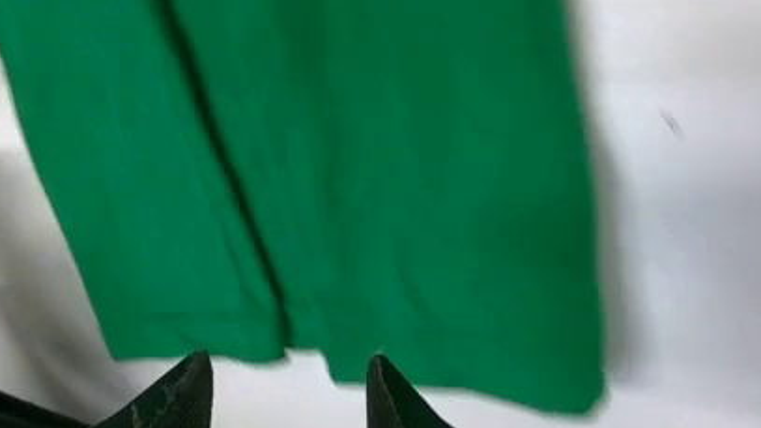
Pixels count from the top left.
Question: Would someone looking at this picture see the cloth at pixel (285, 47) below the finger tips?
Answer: no

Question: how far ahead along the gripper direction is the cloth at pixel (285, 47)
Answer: 123 millimetres

